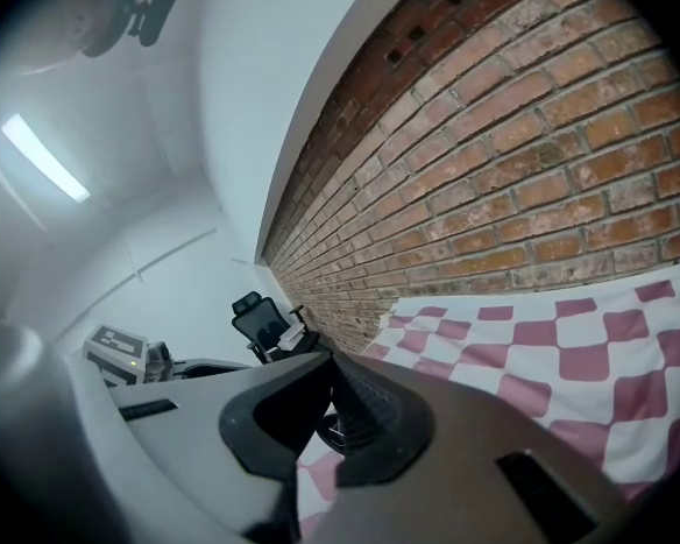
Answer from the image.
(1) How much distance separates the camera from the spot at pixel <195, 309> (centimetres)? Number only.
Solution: 181.7
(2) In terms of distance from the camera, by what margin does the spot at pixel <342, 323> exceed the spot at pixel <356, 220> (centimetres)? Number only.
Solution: 60.9
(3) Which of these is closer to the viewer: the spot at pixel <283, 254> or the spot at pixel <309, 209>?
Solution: spot at pixel <309, 209>
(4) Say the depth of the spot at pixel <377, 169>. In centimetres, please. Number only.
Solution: 45.0
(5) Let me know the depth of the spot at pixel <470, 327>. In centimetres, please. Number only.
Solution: 33.8
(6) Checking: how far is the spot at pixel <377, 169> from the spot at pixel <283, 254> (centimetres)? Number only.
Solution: 118.1
